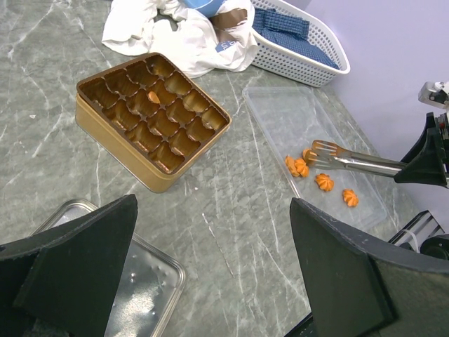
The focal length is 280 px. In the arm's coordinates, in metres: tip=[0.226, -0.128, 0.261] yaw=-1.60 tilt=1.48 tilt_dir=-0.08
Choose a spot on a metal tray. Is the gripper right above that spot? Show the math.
Metal tray: pixel (151, 284)
Spot straight below the gripper: (129, 285)
Offset right in the picture ≈ 0.028 m
Offset up in the picture ≈ 0.004 m
Picture right, in the arm's axes = (cos(yaw), sin(yaw)) = (cos(-1.60), sin(-1.60)) = (-0.029, -1.000)
Picture up, in the arm's axes = (-sin(yaw), cos(yaw)) = (1.000, -0.029)
Move = offset right × picture right + offset up × picture up = 0.028 × (-0.029, -1.000) + 0.004 × (1.000, -0.029) = (0.003, -0.028) m
Goal = tip + move = (0.226, -0.128) + (0.003, -0.028) = (0.229, -0.156) m
Distance to move = √(0.003² + (-0.028)²) = 0.028 m
Lined up (within 0.02 m)? 0.028 ≥ 0.02, so no
